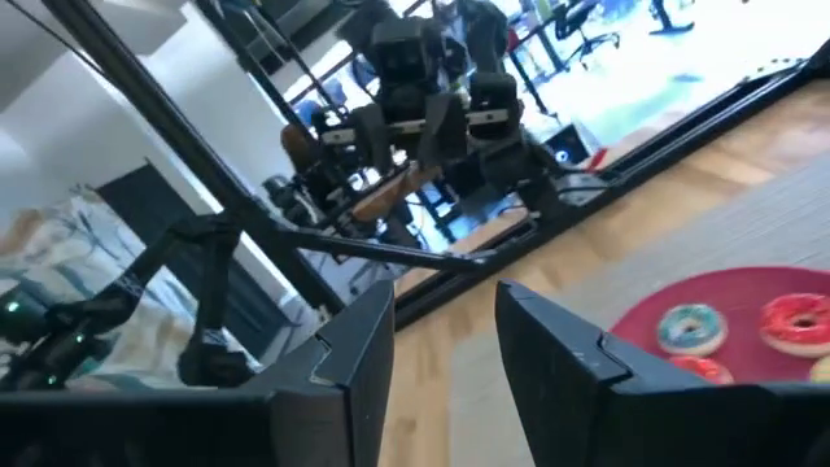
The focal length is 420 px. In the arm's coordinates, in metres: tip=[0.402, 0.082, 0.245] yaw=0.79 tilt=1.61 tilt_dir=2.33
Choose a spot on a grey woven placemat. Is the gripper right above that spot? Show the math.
Grey woven placemat: pixel (768, 228)
Where the gripper would land: below the image
Error right in the image: about 0.220 m
Error up in the image: about 0.281 m
Image right, in the arm's axes = (cos(yaw), sin(yaw)) = (cos(0.79), sin(0.79)) = (0.704, 0.710)
Image up, in the arm's axes = (-sin(yaw), cos(yaw)) = (-0.710, 0.704)
Move = error right * image right + error up * image up = 0.220 * (0.704, 0.710) + 0.281 * (-0.710, 0.704) = (-0.045, 0.354) m
New position = tip + move = (0.402, 0.082) + (-0.045, 0.354) = (0.357, 0.436) m
Distance to move = sqrt((-0.045)^2 + 0.354^2) = 0.357 m
Lined up (within 0.02 m)? 0.357 >= 0.02, so no
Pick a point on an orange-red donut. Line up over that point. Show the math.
Orange-red donut: pixel (796, 313)
Where the gripper would land: below the image
Error right in the image: about 0.150 m
Error up in the image: about 0.165 m
Image right, in the arm's axes = (cos(yaw), sin(yaw)) = (cos(0.79), sin(0.79)) = (0.704, 0.710)
Image up, in the arm's axes = (-sin(yaw), cos(yaw)) = (-0.710, 0.704)
Move = error right * image right + error up * image up = 0.150 * (0.704, 0.710) + 0.165 * (-0.710, 0.704) = (-0.012, 0.223) m
New position = tip + move = (0.402, 0.082) + (-0.012, 0.223) = (0.390, 0.305) m
Distance to move = sqrt((-0.012)^2 + 0.223^2) = 0.223 m
Lined up before moving (within 0.02 m)? 0.223 >= 0.02, so no
